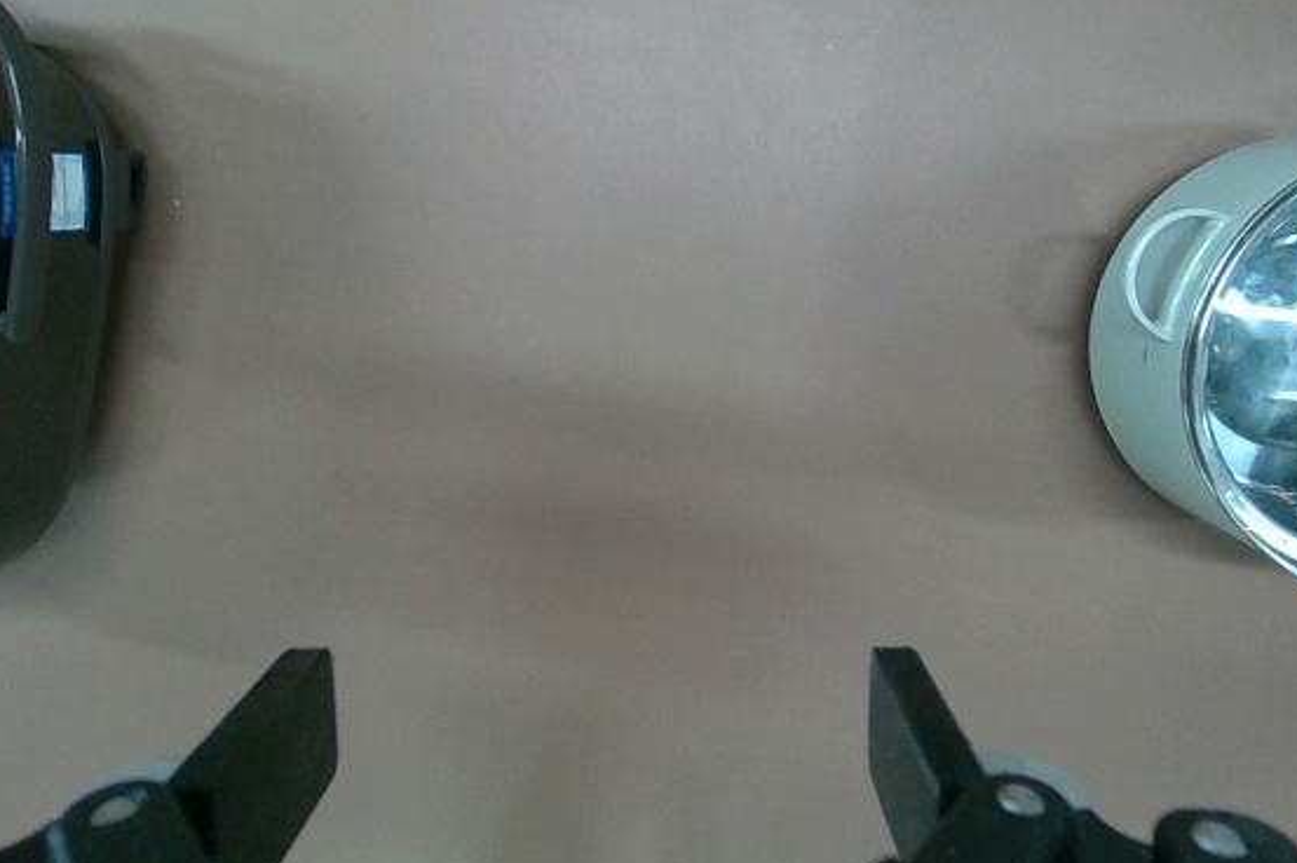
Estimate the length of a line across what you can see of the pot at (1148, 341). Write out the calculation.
True size ≈ 22.3 cm
Edge pixels: (1246, 146), (1246, 542)
Apparent size = 542 − 146 = 396 px
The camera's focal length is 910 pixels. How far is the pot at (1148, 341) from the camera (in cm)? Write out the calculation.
Distance = focal length × true size / apparent size = 910 × 22.3 / 396 = 51.2 cm
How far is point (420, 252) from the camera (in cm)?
60.2
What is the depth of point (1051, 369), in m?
0.600
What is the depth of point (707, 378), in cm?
60.7
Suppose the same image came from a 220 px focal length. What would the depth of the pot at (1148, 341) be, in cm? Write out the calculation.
Distance = focal length × true size / apparent size = 220 × 22.3 / 396 = 12.4 cm
